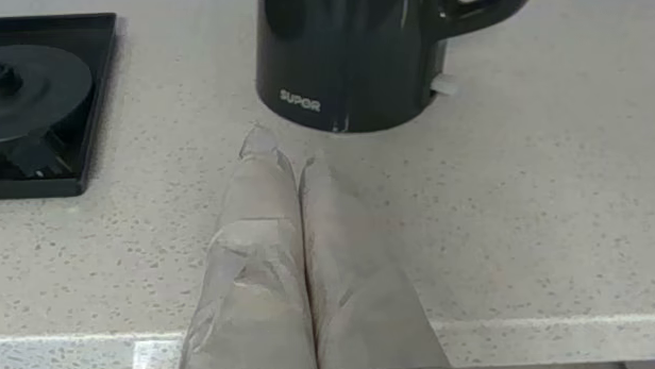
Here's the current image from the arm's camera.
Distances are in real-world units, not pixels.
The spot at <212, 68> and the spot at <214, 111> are 6.0 cm apart.
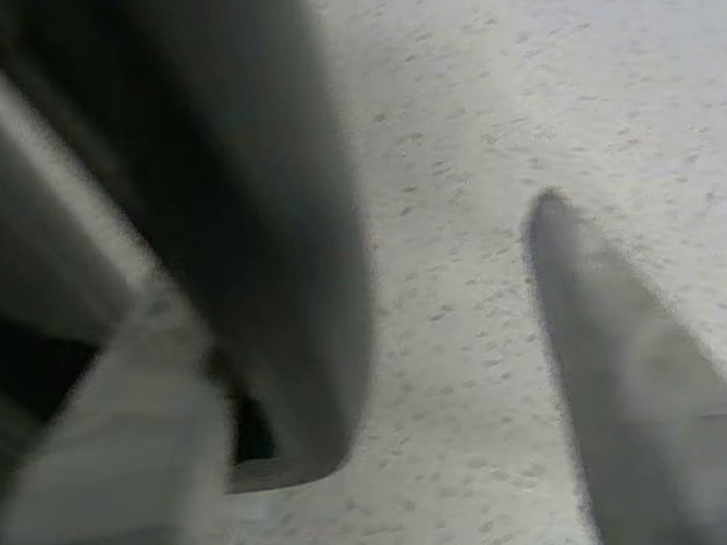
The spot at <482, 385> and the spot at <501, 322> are 2.0 cm apart.
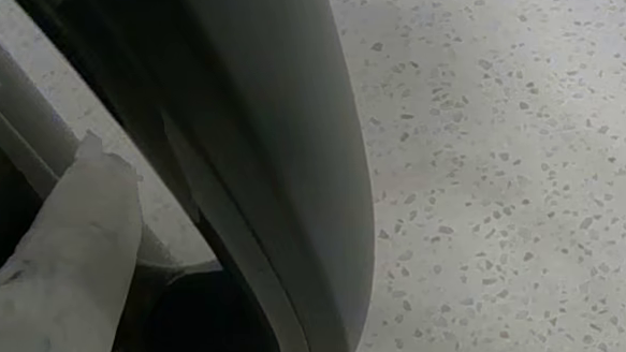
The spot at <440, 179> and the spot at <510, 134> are 2.9 cm apart.
